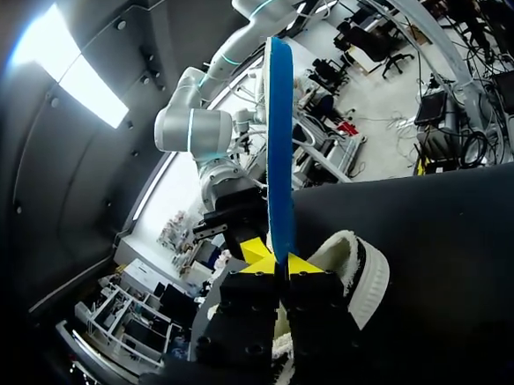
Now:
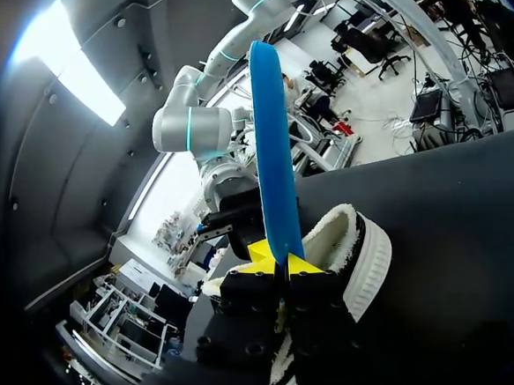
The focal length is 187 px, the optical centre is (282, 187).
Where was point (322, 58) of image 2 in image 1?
[325, 56]
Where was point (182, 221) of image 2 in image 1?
[187, 220]
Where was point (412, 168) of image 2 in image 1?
[414, 190]
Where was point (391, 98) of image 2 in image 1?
[395, 97]
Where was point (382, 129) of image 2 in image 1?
[386, 129]
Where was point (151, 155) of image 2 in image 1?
[155, 155]
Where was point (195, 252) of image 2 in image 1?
[199, 251]
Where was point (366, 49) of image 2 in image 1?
[369, 48]
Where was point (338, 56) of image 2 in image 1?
[341, 54]
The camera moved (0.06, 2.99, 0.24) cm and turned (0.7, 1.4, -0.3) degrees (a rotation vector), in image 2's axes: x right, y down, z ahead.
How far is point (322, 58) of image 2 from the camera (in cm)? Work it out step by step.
In image 1: (325, 56)
Lens distortion: too large to triangulate
Estimated depth: about 464.2 cm
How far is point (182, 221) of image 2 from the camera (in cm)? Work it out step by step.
In image 1: (187, 220)
Lens distortion: too large to triangulate
Estimated depth: about 415.9 cm
